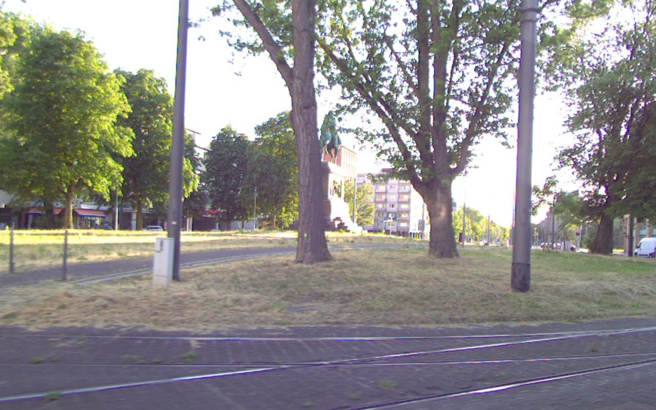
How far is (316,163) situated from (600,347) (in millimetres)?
7264

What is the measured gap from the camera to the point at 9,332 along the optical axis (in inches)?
288

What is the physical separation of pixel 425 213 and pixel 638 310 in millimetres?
7751

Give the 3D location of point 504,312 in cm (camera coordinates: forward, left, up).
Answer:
(1053, -337, -199)

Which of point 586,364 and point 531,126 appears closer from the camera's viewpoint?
point 586,364

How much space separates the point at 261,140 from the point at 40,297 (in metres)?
62.6

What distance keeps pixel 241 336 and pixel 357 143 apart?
11151 mm

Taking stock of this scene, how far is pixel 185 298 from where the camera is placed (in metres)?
9.76

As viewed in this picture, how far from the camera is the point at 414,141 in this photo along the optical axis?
2012 centimetres

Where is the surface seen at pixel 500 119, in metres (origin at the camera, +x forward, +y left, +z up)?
(20.21, -6.24, 2.97)

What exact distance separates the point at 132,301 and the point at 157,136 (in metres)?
40.6

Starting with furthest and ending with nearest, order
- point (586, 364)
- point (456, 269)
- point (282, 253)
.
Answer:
point (282, 253)
point (456, 269)
point (586, 364)

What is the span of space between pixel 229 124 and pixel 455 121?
5981 cm

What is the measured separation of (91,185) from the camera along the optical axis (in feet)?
150

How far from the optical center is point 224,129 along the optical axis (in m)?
75.3

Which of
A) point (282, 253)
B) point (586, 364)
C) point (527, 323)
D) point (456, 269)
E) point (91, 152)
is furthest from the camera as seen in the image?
point (91, 152)

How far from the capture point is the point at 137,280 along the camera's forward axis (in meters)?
11.6

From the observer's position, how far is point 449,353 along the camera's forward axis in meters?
7.83

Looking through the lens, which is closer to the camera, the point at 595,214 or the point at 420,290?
the point at 420,290

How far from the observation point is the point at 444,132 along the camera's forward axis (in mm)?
17529

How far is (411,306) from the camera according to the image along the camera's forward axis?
1008 cm

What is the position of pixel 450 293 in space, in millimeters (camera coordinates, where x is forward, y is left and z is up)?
(11429, -2553, -1774)

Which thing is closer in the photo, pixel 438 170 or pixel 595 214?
pixel 438 170
